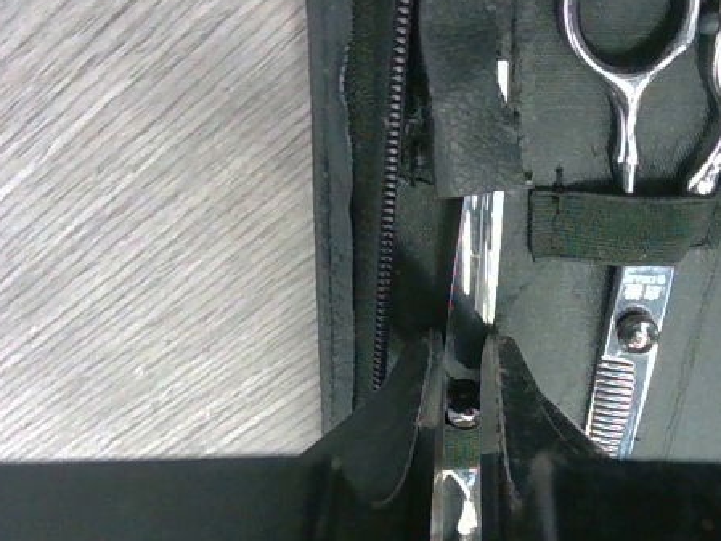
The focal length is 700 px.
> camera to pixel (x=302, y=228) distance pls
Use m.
0.150
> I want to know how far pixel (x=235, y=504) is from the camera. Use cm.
3.5
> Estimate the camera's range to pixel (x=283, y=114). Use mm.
138
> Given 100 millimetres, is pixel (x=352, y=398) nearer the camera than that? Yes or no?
no
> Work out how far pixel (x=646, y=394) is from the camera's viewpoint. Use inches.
6.4
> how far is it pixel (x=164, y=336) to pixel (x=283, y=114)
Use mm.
60
